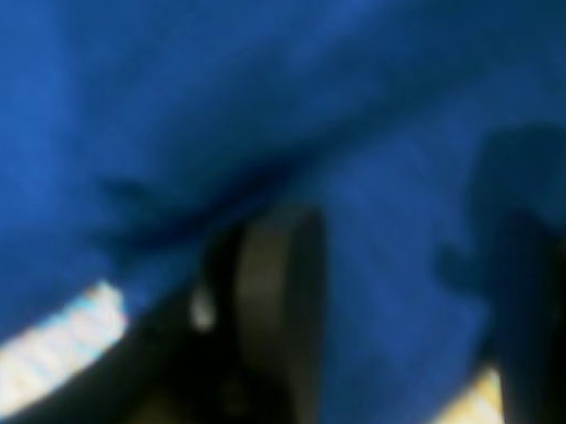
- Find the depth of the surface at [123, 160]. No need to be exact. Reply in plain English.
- Close to 27 centimeters.
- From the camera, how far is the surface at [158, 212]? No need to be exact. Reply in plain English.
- I'd say 26 centimeters.
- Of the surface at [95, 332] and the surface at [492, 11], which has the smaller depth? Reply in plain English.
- Closer: the surface at [492, 11]
